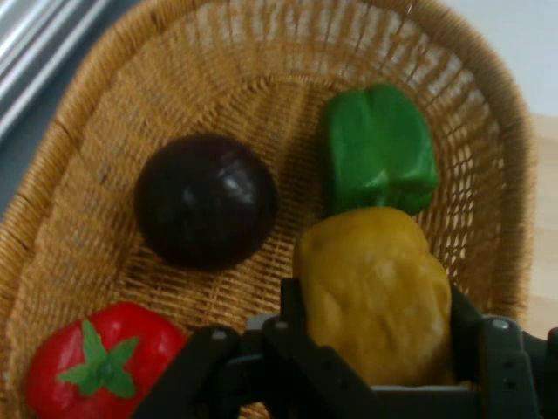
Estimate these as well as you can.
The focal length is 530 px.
> Pulling the green pepper at pixel (379, 148) to centre it in the picture: is the leading edge its right or left side?
left
> Imagine walking toward the camera from a point far beyond both objects along its line of sight. Which would you reach second, the yellow pepper at pixel (376, 293) or the red pepper at pixel (97, 366)?
the yellow pepper
> In photo terms, if a rope tied to the yellow pepper at pixel (376, 293) is pulled rightwards, does the yellow pepper at pixel (376, 293) move toward the centre or away from the centre?
away from the centre
> Rejecting the object shown higher in the frame, which of the red pepper at pixel (97, 366) or the yellow pepper at pixel (376, 293) would be chosen?
the red pepper
> On the horizontal interval spanning the centers of the red pepper at pixel (97, 366) and the yellow pepper at pixel (376, 293), which end, right or left, is the yellow pepper at pixel (376, 293) at?
right
